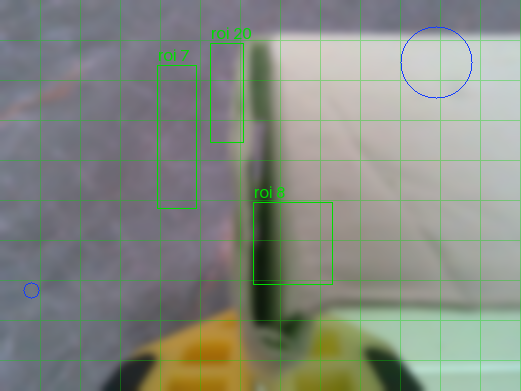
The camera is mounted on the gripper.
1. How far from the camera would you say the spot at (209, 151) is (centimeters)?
14.4
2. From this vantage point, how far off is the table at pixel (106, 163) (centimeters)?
13.1
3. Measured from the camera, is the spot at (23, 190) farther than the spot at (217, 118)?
no
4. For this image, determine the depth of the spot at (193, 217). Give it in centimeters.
13.2
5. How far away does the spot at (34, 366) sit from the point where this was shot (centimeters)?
10.2
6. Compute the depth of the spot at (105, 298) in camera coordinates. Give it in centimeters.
11.4
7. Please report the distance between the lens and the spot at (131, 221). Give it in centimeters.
12.5
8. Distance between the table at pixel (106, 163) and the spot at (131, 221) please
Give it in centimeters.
2.7
